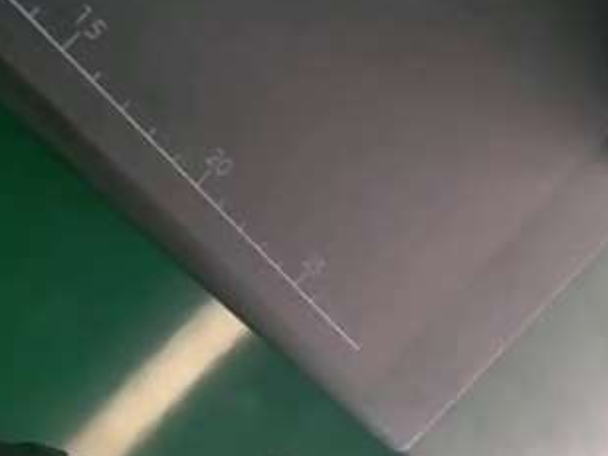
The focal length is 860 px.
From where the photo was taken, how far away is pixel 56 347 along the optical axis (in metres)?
0.266

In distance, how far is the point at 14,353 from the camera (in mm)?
261

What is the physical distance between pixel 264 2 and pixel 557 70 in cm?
11.8

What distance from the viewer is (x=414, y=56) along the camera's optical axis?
27.5cm

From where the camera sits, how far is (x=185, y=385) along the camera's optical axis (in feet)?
0.961

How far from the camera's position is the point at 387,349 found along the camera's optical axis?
32.2 centimetres

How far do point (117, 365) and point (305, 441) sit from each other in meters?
0.088

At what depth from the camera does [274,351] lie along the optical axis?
0.304 metres

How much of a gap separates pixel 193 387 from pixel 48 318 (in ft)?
0.189

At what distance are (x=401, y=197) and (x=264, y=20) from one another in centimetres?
8.0

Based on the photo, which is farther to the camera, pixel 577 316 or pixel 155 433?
pixel 577 316

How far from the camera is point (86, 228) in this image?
0.839 feet

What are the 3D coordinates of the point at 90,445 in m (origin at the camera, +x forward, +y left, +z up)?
(0.285, 0.070, -0.072)

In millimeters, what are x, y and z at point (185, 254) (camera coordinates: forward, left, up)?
(267, 35, -9)

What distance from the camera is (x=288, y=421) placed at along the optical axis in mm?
322

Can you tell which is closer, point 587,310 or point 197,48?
point 197,48

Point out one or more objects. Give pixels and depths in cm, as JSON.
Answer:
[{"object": "ruled plate", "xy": [363, 90], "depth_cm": 27.1}]

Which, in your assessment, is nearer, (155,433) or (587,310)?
(155,433)
